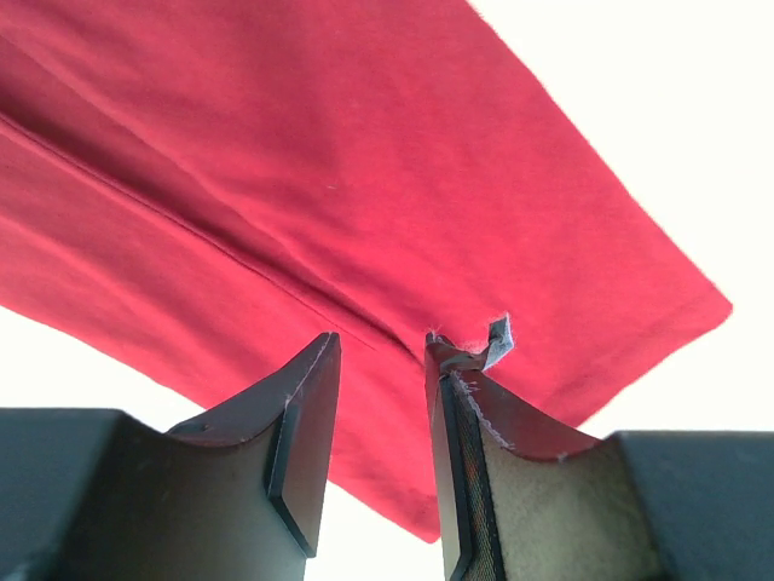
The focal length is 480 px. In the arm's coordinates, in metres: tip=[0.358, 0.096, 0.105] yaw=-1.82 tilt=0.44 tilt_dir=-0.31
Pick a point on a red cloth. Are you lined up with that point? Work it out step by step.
Red cloth: pixel (363, 157)
Going straight down, the gripper lands at: (378, 247)
Offset right in the image ≈ -0.006 m
Offset up in the image ≈ 0.044 m
Image right, in the arm's axes = (cos(yaw), sin(yaw)) = (cos(-1.82), sin(-1.82)) = (-0.247, -0.969)
Image up, in the arm's axes = (-sin(yaw), cos(yaw)) = (0.969, -0.247)
Move = offset right × image right + offset up × image up = -0.006 × (-0.247, -0.969) + 0.044 × (0.969, -0.247) = (0.044, -0.005) m
New position = tip + move = (0.358, 0.096) + (0.044, -0.005) = (0.402, 0.091) m
Length of the move = √(0.044² + (-0.005)²) = 0.044 m
Lined up (within 0.02 m)? 0.044 ≥ 0.02, so no
